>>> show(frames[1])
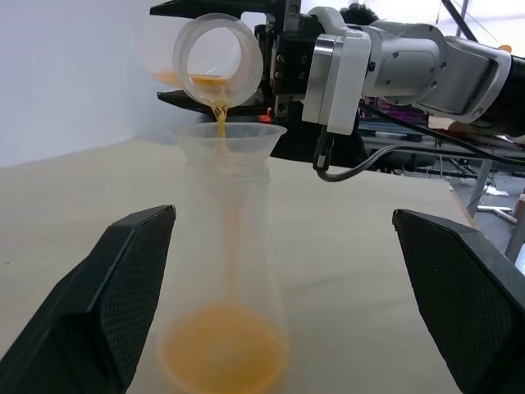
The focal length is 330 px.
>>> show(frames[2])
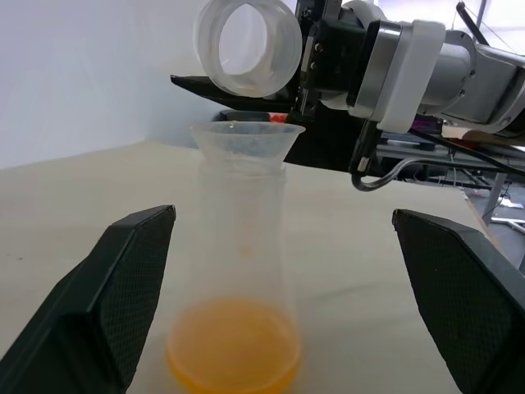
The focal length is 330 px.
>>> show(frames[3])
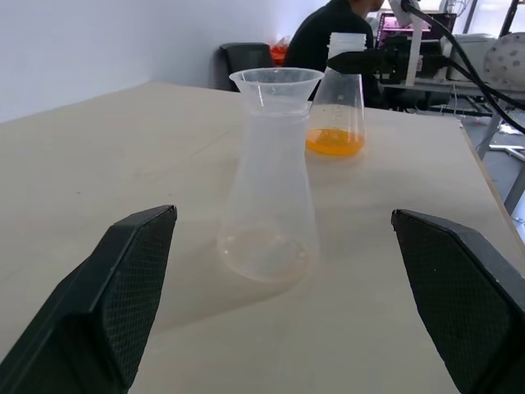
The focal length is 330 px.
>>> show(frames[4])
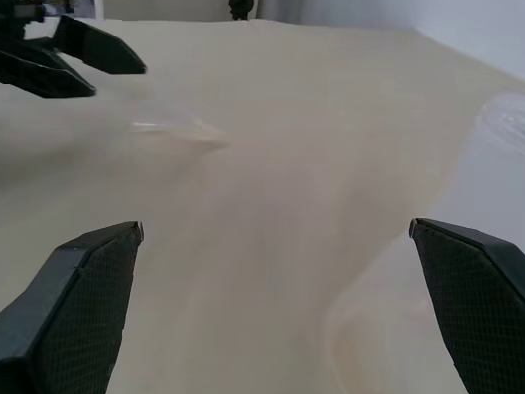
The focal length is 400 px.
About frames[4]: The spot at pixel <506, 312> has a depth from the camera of 0.065 metres.
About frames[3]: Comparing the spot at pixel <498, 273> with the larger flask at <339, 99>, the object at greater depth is the larger flask at <339, 99>.
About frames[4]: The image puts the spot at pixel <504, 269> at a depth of 0.068 metres.
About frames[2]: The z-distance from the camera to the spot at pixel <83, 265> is 0.063 metres.
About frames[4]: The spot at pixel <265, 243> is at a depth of 0.246 metres.
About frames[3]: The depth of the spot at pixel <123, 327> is 0.065 metres.
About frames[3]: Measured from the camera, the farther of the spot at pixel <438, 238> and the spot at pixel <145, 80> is the spot at pixel <145, 80>.
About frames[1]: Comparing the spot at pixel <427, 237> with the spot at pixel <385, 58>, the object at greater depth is the spot at pixel <385, 58>.
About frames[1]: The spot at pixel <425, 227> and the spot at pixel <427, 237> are 0.003 metres apart.
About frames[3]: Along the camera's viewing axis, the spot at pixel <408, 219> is 0.096 metres out.
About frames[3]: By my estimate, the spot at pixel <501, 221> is 0.349 metres from the camera.
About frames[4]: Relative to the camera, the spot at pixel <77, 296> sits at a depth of 0.065 metres.
